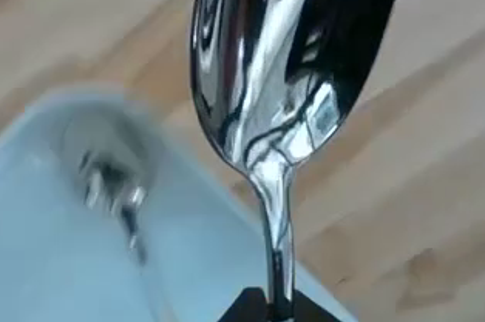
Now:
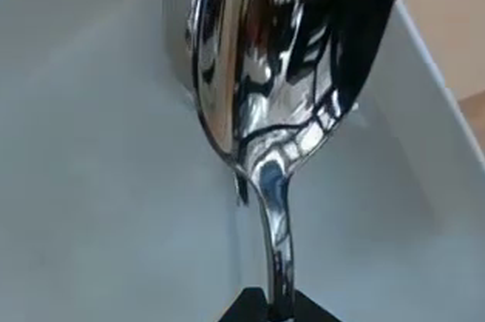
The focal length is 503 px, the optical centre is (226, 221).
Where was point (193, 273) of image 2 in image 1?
[124, 311]
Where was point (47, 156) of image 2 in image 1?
[3, 260]
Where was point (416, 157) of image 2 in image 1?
[247, 208]
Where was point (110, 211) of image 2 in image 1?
[57, 286]
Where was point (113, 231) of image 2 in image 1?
[62, 298]
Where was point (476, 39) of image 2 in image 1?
hidden
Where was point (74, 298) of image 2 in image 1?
out of view
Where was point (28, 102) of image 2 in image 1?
out of view
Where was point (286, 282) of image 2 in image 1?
on the gripper
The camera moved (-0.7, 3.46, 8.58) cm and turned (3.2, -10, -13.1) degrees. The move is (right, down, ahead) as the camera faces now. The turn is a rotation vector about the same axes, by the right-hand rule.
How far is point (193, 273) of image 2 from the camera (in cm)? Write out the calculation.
In image 1: (124, 311)
Lens distortion: small
Without the rotation = (124, 311) rotated by (-3.2, 10, 13.1) degrees = (191, 322)
Parallax in y = 322 - 273 = 49 px
Pixels from centre = 322 - 221 = 101 px
Depth = (focal length * move down - pixels from centre * move ahead) / parallax = (503 * 3.46 - 101 * 8.58) / 49 = (1740.38 - 866.58) / 49 = 873.8 / 49 = 17.8 cm
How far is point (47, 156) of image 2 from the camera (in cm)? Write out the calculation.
In image 1: (3, 260)
Lens distortion: small
Without the rotation = (3, 260) rotated by (-3.2, 10, 13.1) degrees = (94, 246)
Parallax in y = 246 - 156 = 90 px
Pixels from centre = 246 - 221 = 25 px
Depth = (focal length * move down - pixels from centre * move ahead) / parallax = (503 * 3.46 - 25 * 8.58) / 90 = (1740.38 - 214.5) / 90 = 1525.88 / 90 = 17.0 cm
